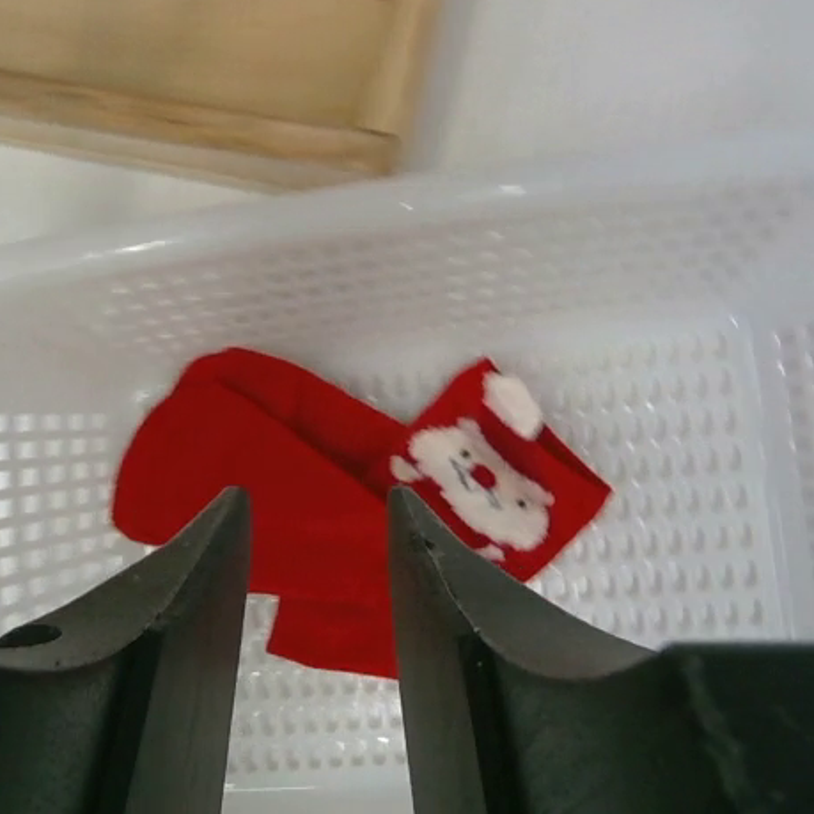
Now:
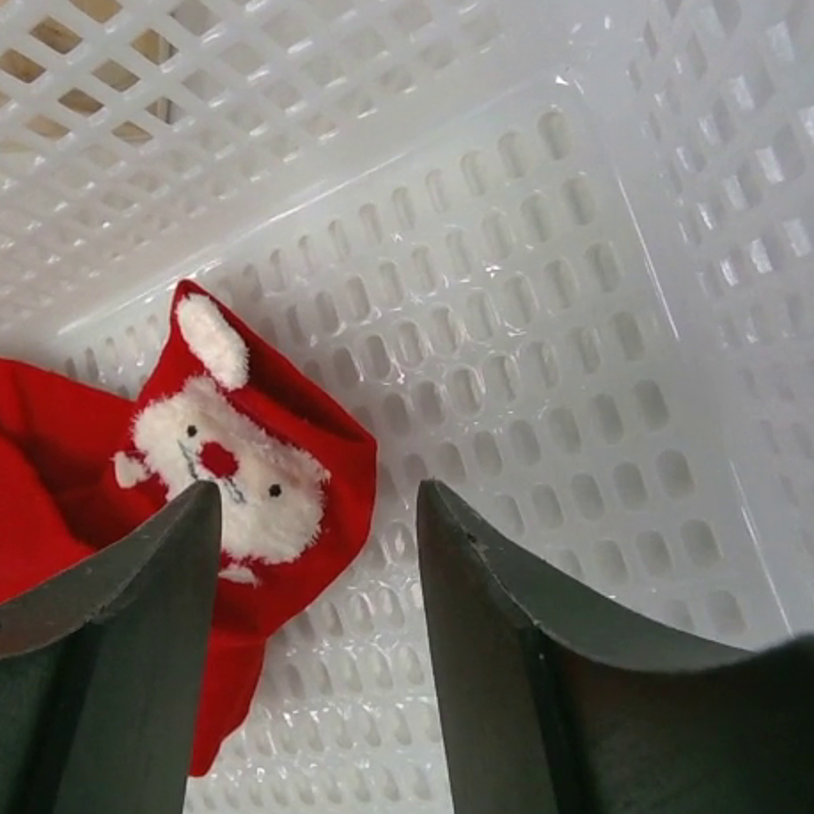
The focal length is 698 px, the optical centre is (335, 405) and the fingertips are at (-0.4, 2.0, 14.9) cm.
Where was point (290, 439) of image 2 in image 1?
[529, 474]
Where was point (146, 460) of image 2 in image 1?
[418, 465]
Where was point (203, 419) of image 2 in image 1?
[473, 448]
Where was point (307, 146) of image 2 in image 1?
[573, 306]
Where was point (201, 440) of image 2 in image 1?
[472, 461]
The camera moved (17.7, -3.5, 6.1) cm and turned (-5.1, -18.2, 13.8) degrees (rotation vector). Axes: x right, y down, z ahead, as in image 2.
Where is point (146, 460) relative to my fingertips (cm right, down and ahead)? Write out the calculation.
Same point in image 1: (418, 465)
Lens distortion: small
Without the rotation = (418, 465) rotated by (5.1, 18.2, -13.8) degrees = (663, 354)
Shift in x = 663 − 146 = 517 px
Pixels from centre = 663 − 335 = 328 px
Depth = (focal length × move right − pixels from centre × move ahead) ÷ shift = (698 × 17.7 − 328 × 6.1) ÷ 517 = (12354.6 − 2000.8) ÷ 517 = 10353.8 ÷ 517 = 20.0 cm
Right of the camera = (x − centre x) × depth ÷ focal length = (146 − 335) × 20.0 ÷ 698 = -5.4 cm
Down from the camera = (y − centre y) × depth ÷ focal length = (460 − 405) × 20.0 ÷ 698 = 1.6 cm
Offset = (right, down, depth) − fingertips = (-5.4, 1.6, 20.0) − (-0.4, 2.0, 14.9) = (-5.0, -0.4, 5.1) cm
Between the fingers? no
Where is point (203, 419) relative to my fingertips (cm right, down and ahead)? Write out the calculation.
Same point in image 1: (473, 448)
Lens distortion: small
Without the rotation = (473, 448) rotated by (5.1, 18.2, -13.8) degrees = (726, 320)
Shift in x = 726 − 203 = 523 px
Pixels from centre = 726 − 335 = 391 px
Depth = (focal length × move right − pixels from centre × move ahead) ÷ shift = (698 × 17.7 − 391 × 6.1) ÷ 523 = (12354.6 − 2385.1) ÷ 523 = 9969.5 ÷ 523 = 19.1 cm
Right of the camera = (x − centre x) × depth ÷ focal length = (203 − 335) × 19.1 ÷ 698 = -3.6 cm
Down from the camera = (y − centre y) × depth ÷ focal length = (419 − 405) × 19.1 ÷ 698 = 0.4 cm
Offset = (right, down, depth) − fingertips = (-3.6, 0.4, 19.1) − (-0.4, 2.0, 14.9) = (-3.2, -1.6, 4.2) cm
Between the fingers? no
